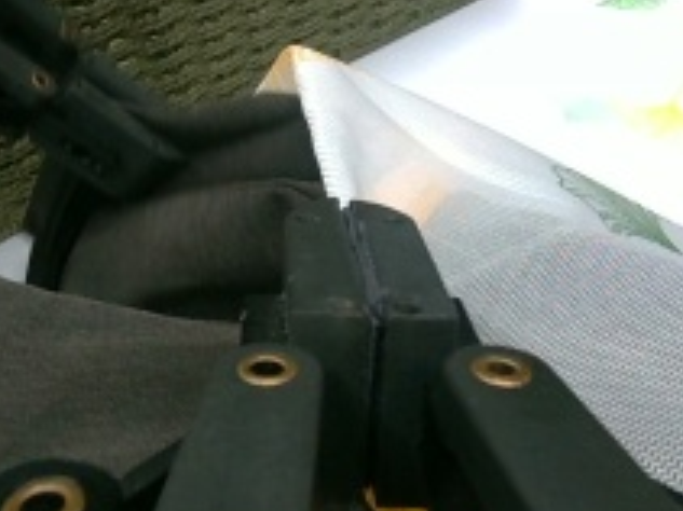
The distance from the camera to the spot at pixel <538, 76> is 372 mm.
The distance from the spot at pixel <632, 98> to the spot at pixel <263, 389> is 336 mm.
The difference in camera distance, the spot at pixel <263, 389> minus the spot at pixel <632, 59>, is -306 mm.
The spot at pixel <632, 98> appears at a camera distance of 357 mm.
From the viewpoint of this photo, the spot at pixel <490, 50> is 388 mm away.
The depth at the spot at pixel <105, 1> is 275 mm.
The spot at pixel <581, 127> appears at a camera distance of 345 mm.
